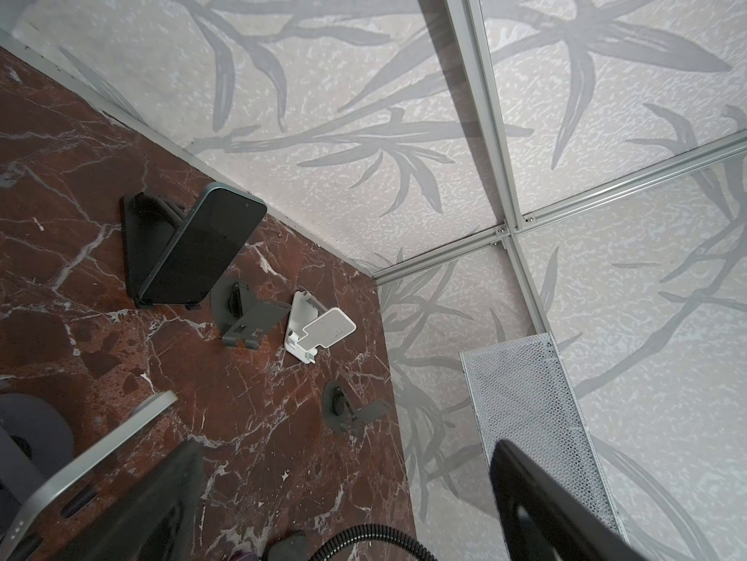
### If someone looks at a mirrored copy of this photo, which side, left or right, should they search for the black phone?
right

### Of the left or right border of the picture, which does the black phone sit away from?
right

